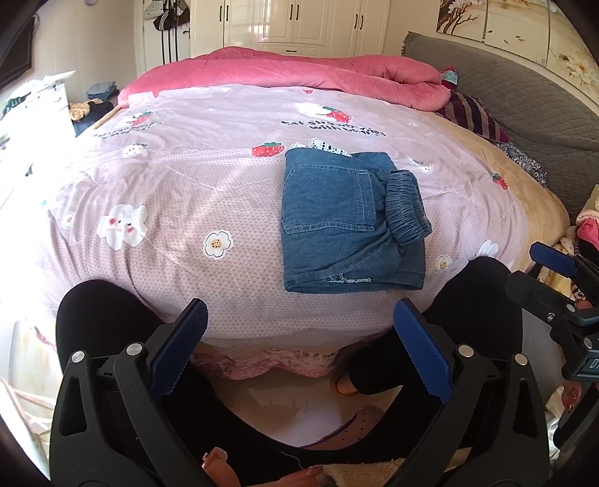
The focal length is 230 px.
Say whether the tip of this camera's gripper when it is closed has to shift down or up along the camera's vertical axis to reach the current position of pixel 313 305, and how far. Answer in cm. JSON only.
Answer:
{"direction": "down", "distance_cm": 4.5}

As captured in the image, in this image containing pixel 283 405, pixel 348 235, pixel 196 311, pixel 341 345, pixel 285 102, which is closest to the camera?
pixel 196 311

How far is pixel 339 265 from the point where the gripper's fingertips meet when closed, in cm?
8.6

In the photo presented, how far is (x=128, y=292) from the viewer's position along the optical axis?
217mm

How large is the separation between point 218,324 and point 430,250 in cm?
29.2

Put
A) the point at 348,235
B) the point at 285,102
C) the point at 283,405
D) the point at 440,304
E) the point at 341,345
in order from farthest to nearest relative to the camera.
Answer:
the point at 285,102
the point at 283,405
the point at 341,345
the point at 440,304
the point at 348,235

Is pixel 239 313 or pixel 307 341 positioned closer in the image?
pixel 239 313

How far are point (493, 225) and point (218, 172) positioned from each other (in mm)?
500

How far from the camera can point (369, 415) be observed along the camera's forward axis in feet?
0.976

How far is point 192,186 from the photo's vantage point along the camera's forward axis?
1.017 ft

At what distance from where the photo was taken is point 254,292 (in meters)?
0.244

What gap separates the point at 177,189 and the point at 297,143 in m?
0.241

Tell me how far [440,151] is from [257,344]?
23.00 inches

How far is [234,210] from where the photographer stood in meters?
0.280

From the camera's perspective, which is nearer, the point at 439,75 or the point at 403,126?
the point at 403,126

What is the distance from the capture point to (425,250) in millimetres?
284

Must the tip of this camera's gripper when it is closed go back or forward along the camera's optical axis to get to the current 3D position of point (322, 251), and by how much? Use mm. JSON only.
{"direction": "forward", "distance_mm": 89}

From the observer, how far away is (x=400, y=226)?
0.224 m

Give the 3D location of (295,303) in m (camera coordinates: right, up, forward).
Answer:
(-0.005, -0.075, 0.259)

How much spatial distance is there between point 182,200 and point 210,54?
1.445 meters

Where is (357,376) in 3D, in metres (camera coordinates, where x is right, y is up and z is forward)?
(0.134, -0.316, 0.448)

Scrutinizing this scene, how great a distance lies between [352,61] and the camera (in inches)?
39.62

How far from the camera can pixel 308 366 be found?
16.38 inches

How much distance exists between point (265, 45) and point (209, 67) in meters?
2.027

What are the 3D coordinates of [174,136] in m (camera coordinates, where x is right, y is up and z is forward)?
(-0.276, 0.226, 0.422)

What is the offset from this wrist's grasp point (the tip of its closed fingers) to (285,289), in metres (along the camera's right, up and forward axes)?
(-0.013, -0.017, 0.098)
